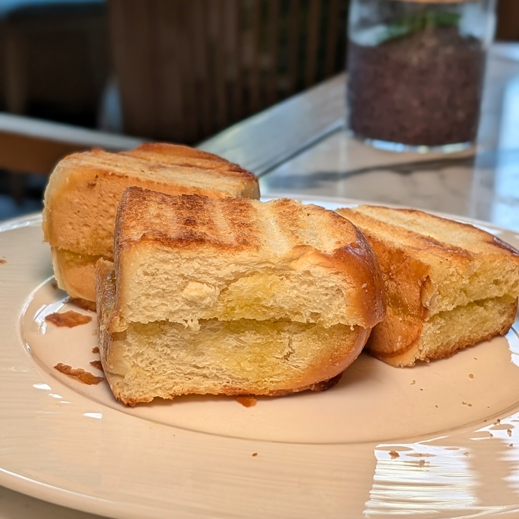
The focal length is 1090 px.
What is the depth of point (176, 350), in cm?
46.4
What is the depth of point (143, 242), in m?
0.450
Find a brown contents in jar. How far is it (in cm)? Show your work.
Location: (417, 87)
Endpoints: (349, 99), (481, 76)
Size in the image = √((481 - 349)² + (99 - 76)²) = 134 px
Physical size ≈ 9.1 cm
Depth = focal length · physical size / size in the image = 1090 · 9.1 / 134 = 74.0 cm
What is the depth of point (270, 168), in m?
0.760
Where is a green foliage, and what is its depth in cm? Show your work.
Location: (421, 22)
Endpoints: (387, 30), (460, 14)
Size in the image = √((460 - 387)² + (30 - 14)²) = 75 px
Physical size ≈ 5.0 cm
Depth = focal length · physical size / size in the image = 1090 · 5.0 / 75 = 72.7 cm
